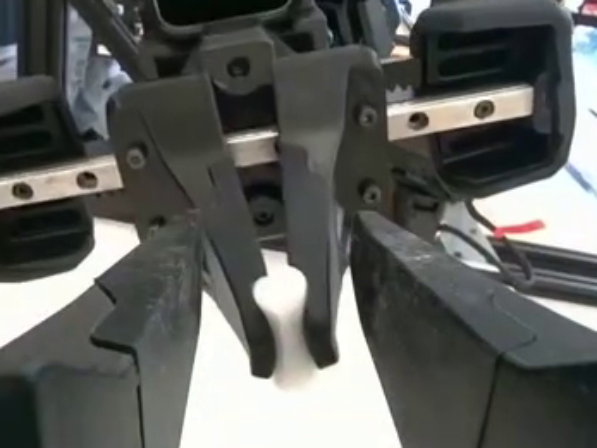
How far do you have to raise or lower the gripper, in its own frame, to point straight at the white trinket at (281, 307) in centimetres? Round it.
1 centimeter down.

